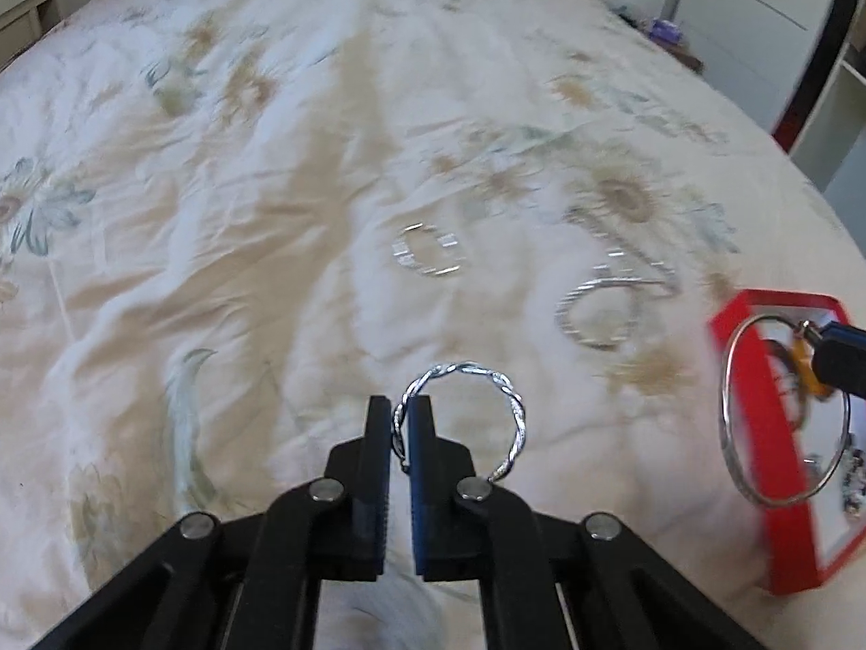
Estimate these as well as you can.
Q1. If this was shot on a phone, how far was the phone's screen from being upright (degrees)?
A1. about 57 degrees

